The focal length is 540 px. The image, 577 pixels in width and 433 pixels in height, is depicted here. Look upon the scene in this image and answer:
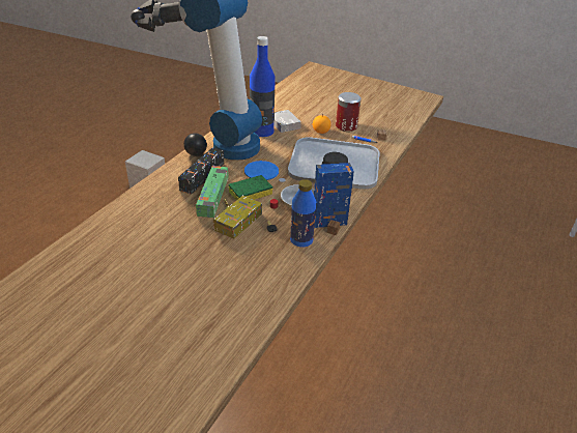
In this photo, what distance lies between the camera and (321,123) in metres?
1.729

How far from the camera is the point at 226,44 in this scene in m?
1.452

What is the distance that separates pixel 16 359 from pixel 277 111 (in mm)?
1145

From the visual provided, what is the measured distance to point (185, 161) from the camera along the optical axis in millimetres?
1603

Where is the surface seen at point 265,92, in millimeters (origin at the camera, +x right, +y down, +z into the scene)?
(-67, -371, 1643)

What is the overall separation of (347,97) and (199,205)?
649 mm

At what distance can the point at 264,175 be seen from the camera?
1552 millimetres

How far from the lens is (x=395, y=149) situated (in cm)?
170.6

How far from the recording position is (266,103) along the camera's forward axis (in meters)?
1.664

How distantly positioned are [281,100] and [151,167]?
3.639 feet

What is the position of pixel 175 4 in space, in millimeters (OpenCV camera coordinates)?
(-316, -596, 1563)

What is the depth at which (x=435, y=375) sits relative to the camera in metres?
2.123

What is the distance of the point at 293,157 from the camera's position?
5.365 ft

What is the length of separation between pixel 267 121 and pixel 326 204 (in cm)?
48.0

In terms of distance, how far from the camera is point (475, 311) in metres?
2.404

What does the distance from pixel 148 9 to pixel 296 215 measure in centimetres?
81.1

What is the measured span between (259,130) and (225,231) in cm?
49.6

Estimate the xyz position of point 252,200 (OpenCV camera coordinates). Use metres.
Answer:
(-0.092, -0.041, 1.401)
